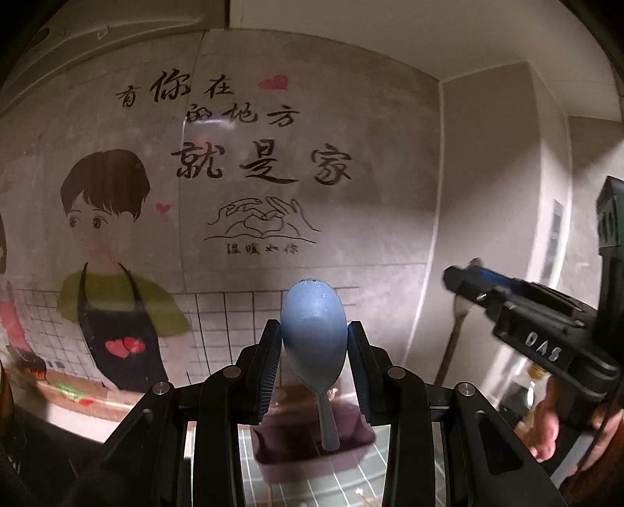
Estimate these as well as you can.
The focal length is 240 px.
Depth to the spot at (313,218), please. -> about 31.5 cm
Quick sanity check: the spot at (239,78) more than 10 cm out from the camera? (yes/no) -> yes
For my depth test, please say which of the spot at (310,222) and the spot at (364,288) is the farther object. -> the spot at (364,288)
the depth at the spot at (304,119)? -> about 26.9 cm
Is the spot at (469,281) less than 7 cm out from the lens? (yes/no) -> no
